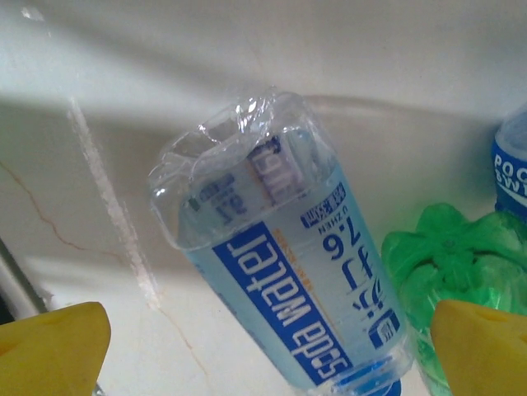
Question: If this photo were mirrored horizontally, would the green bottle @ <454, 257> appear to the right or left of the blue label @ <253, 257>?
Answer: left

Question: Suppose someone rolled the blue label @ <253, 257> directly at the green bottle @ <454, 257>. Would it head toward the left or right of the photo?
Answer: right

